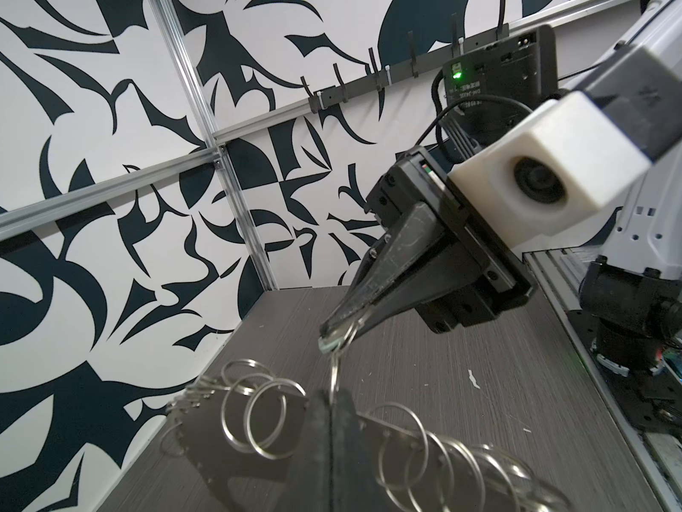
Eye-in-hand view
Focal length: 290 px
**Question:** Find the distance between point (317,443) and the camera.
**Answer:** That's 2.8 inches.

**Question:** How far does the camera sit from point (556,332)?
**Answer:** The camera is 19.8 inches from point (556,332).

**Question:** depth of point (194,366)
**Answer:** Somewhere near 26.3 inches.

**Question:** From where the camera is, is point (7,434) the more distant one compared to point (622,491)? Answer yes or no.
**Answer:** yes

